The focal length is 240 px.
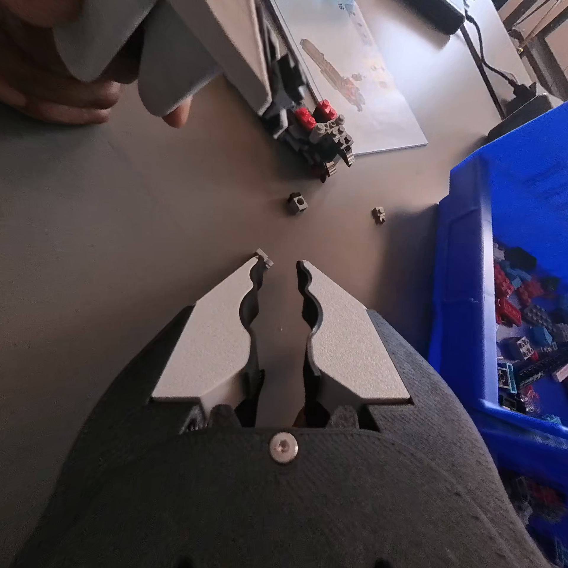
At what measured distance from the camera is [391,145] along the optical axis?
241 millimetres

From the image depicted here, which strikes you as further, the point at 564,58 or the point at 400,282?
the point at 564,58

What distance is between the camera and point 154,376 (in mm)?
68

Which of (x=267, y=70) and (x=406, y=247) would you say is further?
(x=406, y=247)

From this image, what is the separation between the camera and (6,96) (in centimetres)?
11.1

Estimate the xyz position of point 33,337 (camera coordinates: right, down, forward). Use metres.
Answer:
(-0.116, 0.025, 0.110)

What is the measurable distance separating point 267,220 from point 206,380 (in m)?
0.126

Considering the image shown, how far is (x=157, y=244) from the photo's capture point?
0.140m

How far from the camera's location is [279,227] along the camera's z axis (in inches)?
6.77

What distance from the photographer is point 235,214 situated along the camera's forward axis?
6.39 inches

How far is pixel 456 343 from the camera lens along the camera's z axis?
0.502ft

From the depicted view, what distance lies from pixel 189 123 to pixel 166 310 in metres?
0.132

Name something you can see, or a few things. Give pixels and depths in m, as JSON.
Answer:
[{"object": "small grey clip", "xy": [379, 215], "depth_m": 0.208}, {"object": "black cube", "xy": [297, 203], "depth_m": 0.180}, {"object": "booklet", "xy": [384, 92], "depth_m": 0.259}]

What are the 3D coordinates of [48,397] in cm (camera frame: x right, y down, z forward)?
(-10.6, 5.1, 10.7)

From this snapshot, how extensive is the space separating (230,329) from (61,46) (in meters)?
0.108

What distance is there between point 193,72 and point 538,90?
1.768 ft

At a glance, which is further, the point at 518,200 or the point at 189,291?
the point at 518,200

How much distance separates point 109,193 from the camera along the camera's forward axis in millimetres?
137
